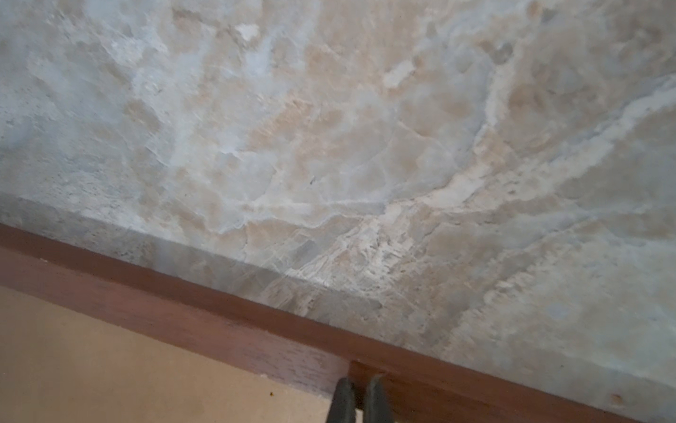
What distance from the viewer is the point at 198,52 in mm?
119

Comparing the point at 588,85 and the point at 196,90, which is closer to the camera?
the point at 588,85

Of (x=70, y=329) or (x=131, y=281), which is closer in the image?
(x=131, y=281)

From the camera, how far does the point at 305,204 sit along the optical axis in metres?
0.113

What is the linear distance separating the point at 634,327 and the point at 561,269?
26 millimetres

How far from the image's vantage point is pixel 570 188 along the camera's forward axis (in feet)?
0.297

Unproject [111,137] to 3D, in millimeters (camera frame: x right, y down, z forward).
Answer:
(-87, -27, 131)

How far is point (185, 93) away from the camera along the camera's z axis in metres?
0.121

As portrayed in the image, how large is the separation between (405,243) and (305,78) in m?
0.062

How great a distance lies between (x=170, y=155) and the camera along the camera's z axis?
0.410ft

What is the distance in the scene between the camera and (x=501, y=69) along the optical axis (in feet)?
0.305

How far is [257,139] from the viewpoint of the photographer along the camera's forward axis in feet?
0.378

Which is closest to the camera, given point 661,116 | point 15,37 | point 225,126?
point 661,116

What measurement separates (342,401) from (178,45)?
0.124 meters

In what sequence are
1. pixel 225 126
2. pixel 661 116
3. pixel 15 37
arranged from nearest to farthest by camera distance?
pixel 661 116 → pixel 225 126 → pixel 15 37

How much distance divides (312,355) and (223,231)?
0.054 metres

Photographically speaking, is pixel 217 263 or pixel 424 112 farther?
pixel 217 263

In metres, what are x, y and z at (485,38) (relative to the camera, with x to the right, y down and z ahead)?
(0.045, -0.049, 0.093)

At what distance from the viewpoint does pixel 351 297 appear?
11.1 centimetres

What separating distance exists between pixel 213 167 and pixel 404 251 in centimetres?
7.5

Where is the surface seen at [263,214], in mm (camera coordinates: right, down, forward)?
(-26, 1, 117)

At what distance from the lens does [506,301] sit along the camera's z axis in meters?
0.098

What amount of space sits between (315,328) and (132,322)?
0.064m
